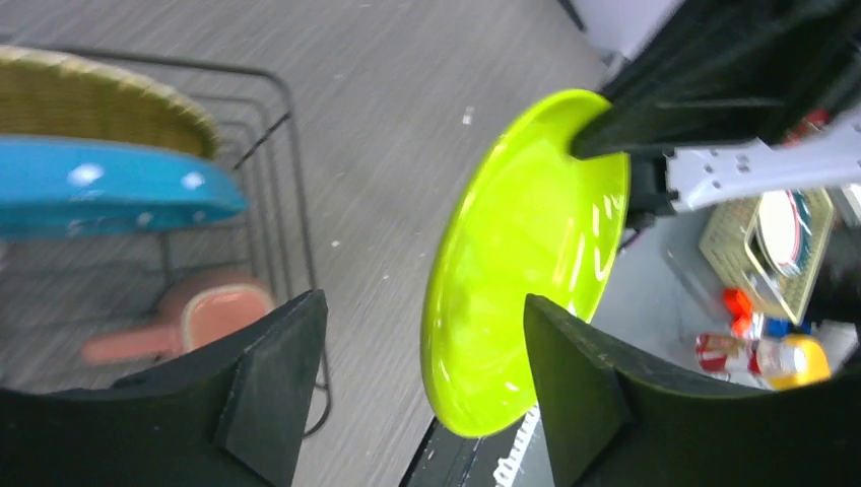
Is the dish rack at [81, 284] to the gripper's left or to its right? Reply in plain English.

For alignment with the dish rack at [81, 284], the direction of travel is left.

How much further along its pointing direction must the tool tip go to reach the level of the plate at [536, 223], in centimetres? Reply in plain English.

Along the gripper's pointing direction, the plate at [536, 223] lies ahead of the fingertips by 5.7 cm.

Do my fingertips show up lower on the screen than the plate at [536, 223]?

Yes.

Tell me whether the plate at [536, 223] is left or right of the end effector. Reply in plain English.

Relative to the gripper, the plate at [536, 223] is on the right.

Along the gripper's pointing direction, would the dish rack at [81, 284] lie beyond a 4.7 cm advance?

yes

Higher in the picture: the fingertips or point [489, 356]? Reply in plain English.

The fingertips are higher in the picture.

